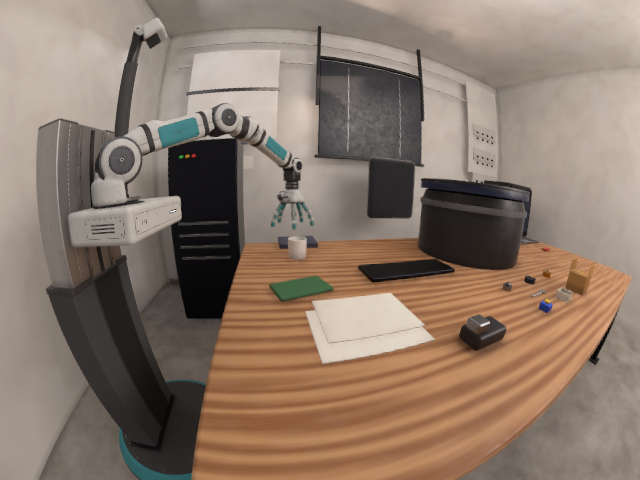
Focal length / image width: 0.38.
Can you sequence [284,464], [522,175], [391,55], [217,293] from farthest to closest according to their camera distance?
[522,175] → [391,55] → [217,293] → [284,464]

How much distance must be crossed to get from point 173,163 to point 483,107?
3.965 meters

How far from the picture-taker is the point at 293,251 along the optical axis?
1.148m

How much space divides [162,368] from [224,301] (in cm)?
76.8

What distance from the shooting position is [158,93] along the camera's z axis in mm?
1901

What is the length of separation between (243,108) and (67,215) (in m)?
2.167

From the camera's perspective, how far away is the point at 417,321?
0.622m

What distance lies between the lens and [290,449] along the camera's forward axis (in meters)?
0.268

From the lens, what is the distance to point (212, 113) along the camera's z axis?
0.603 meters

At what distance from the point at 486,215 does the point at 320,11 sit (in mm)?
2482

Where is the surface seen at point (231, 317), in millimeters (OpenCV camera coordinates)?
(-255, 223, 637)

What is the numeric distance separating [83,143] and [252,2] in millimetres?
2344

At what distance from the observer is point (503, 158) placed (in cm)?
297.8

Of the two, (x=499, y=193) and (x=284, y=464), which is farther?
(x=499, y=193)

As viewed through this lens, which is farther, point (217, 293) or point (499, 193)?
point (217, 293)

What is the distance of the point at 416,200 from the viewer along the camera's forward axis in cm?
289.0

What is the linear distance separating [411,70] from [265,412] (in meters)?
3.525

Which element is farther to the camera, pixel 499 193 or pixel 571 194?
pixel 571 194

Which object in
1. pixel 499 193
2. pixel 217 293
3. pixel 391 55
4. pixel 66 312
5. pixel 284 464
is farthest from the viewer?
pixel 391 55

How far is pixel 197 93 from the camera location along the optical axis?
192.7 centimetres

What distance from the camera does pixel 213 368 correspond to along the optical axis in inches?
16.96

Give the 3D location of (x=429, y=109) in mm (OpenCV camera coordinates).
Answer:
(1443, -1720, 2626)

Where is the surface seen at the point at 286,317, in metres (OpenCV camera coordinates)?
(-0.096, 0.221, 0.659)
